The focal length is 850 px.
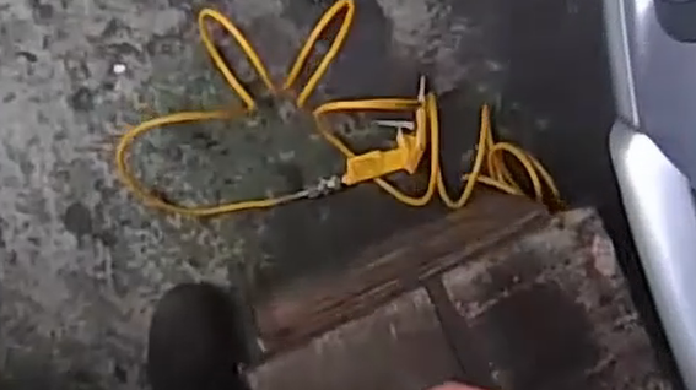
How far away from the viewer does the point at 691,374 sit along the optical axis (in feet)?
2.25

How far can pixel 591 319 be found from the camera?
89.6 centimetres

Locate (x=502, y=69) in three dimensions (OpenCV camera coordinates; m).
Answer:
(0.212, -0.173, 1.167)

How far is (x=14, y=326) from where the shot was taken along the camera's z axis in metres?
1.10

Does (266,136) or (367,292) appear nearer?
(367,292)

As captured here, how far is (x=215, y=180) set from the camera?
112.4 centimetres

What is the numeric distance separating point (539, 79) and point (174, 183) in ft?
1.73

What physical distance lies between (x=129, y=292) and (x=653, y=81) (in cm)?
76.0

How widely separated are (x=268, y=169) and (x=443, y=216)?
9.48 inches

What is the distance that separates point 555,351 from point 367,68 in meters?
0.45

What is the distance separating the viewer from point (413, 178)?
111.7cm

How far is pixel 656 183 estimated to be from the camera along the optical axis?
65.0 centimetres

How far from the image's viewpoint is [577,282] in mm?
884

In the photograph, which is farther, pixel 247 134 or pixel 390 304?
pixel 247 134

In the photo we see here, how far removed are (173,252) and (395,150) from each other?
324mm

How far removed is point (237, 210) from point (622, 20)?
25.30 inches

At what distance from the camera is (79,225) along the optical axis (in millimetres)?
1096

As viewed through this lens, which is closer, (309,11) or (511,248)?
(511,248)

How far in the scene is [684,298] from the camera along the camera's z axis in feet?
2.16

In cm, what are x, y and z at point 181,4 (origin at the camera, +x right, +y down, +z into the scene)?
(-21.7, -24.8, 109.3)

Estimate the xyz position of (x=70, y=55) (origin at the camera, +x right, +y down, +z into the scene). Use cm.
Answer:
(-35.7, -18.0, 107.9)
